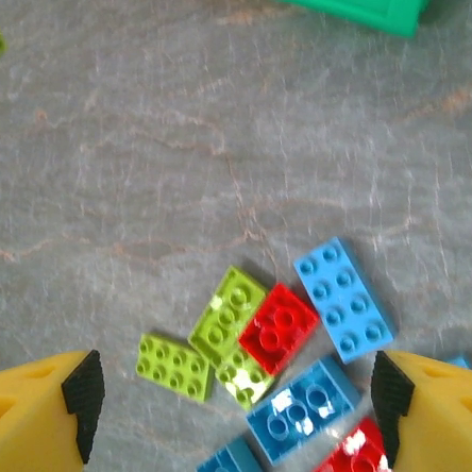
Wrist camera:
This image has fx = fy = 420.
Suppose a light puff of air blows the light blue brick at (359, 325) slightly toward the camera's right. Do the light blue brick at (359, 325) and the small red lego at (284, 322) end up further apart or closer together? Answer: further apart
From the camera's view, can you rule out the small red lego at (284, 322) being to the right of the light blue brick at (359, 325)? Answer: yes
